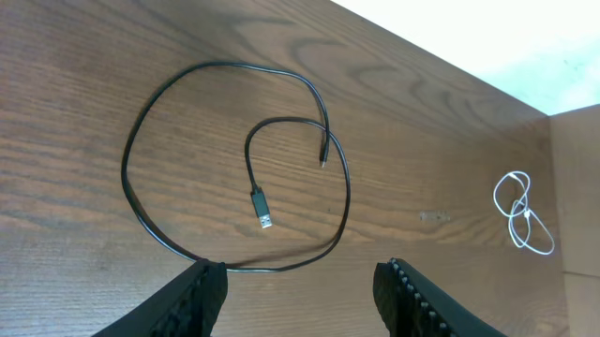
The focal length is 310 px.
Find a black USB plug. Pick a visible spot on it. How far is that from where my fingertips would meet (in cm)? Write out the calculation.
Where the fingertips would meet: at (299, 276), depth ≈ 9.5 cm
Black USB plug: at (259, 200), depth ≈ 35.2 cm
Forward = object depth − fingertip depth = 35.2 − 9.5 = 25.7 cm
Right of the fingertips ≈ -4.9 cm
Down from the fingertips ≈ 0.3 cm
Total distance = √(forward² + right² + down²) = √(25.7² + (-4.9)² + 0.3²) = 26.2 cm
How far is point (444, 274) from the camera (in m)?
0.513
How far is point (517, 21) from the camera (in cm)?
48.3
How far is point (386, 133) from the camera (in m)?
0.483
